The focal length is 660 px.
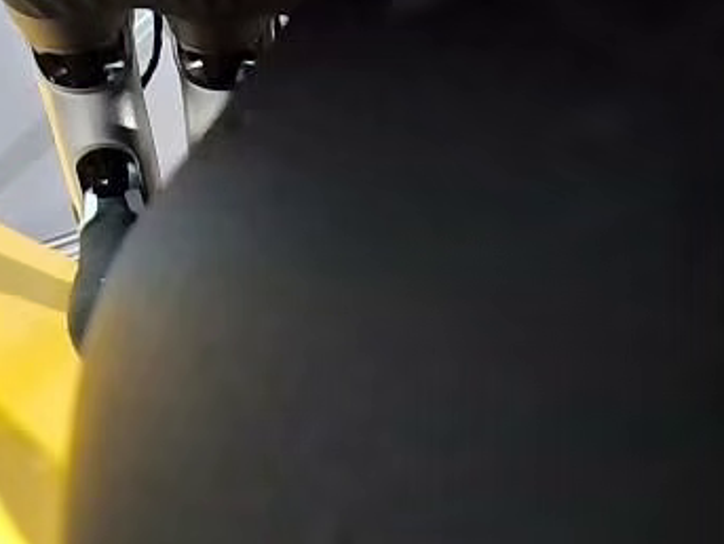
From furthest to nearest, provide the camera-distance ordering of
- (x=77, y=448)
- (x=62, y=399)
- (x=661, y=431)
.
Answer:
(x=62, y=399) > (x=77, y=448) > (x=661, y=431)

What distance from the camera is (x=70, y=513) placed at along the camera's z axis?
0.068m

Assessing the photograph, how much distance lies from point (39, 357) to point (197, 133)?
62 mm

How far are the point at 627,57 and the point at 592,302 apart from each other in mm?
18

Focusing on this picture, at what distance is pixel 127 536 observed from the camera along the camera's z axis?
5.9cm

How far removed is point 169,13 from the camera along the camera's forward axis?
0.293 ft

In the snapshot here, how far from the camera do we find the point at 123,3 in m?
0.086

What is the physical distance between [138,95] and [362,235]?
7.1cm

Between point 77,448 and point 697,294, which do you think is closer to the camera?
point 697,294

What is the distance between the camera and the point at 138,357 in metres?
0.065

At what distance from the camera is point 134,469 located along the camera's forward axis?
2.39 inches

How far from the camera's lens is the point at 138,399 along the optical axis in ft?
0.207

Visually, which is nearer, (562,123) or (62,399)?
(562,123)

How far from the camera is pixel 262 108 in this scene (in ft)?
0.211

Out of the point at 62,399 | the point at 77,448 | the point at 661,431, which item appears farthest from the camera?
the point at 62,399

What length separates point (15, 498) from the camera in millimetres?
103

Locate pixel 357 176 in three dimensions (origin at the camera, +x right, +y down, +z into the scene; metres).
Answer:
(-0.001, -0.008, 0.058)

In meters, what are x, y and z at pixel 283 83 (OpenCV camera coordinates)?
(-0.008, -0.017, 0.064)

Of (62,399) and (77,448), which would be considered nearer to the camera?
(77,448)

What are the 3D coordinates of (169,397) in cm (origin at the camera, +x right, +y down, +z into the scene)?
(-1.8, 1.2, 6.0)

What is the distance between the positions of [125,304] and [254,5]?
4.1 cm

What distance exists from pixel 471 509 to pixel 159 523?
29mm
